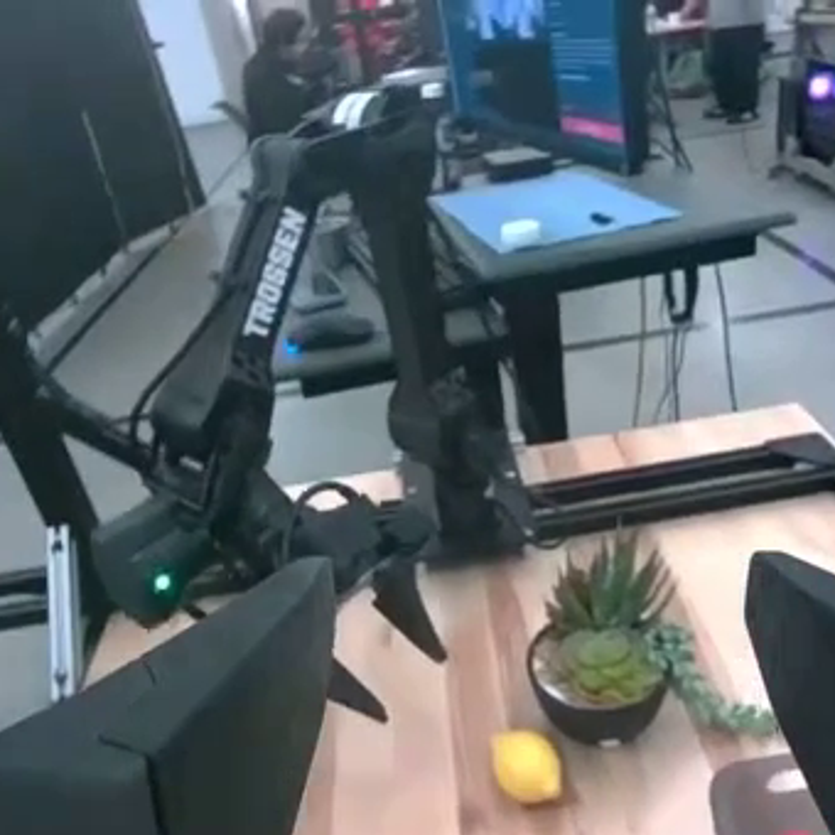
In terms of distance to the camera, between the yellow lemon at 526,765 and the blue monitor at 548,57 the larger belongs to the blue monitor.
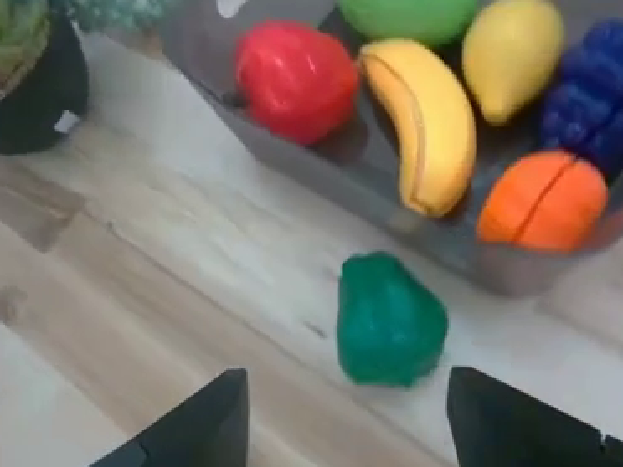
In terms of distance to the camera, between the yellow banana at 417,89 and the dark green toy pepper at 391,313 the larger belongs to the yellow banana.
